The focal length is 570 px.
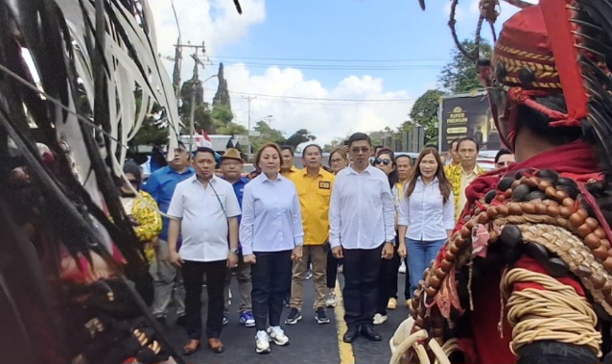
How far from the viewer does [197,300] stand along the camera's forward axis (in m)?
4.49

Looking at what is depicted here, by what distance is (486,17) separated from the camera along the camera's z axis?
1369mm

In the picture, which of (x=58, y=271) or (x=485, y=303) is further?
(x=485, y=303)

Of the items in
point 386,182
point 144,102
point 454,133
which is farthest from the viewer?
point 454,133

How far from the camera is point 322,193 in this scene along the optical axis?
5.88m

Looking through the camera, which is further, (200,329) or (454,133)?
(454,133)

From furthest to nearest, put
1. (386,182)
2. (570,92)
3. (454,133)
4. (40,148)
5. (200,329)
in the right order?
1. (454,133)
2. (386,182)
3. (200,329)
4. (570,92)
5. (40,148)

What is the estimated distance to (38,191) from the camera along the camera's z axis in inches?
25.4

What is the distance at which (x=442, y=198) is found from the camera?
5312 mm

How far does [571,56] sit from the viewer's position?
1074mm

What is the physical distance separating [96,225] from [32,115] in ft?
0.48

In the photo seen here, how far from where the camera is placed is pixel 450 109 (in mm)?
18156

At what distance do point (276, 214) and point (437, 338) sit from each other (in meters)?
3.61

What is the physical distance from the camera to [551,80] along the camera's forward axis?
3.70 feet

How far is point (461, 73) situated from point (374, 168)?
16.3 ft

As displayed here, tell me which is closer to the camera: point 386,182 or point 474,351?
point 474,351

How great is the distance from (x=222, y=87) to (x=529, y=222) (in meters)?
1.79

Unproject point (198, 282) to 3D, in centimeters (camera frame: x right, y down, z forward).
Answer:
(-87, 82, 464)

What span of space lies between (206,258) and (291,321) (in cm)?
138

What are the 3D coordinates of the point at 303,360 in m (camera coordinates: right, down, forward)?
(-0.02, 1.45, 4.65)

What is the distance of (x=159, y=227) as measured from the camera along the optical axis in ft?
3.79

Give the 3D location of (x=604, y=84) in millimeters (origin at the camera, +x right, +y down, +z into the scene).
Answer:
(571, -185, 1094)

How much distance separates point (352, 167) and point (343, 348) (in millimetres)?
1574
